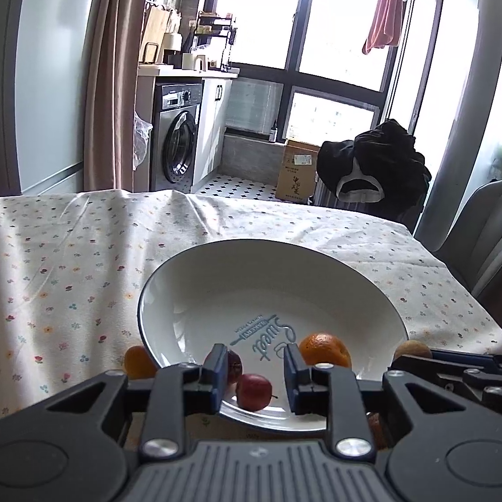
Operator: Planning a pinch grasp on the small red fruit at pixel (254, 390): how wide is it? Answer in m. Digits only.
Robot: 0.021
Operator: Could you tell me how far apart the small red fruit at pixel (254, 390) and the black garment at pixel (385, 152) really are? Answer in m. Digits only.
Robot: 1.162
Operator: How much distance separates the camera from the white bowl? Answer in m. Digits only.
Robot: 0.302
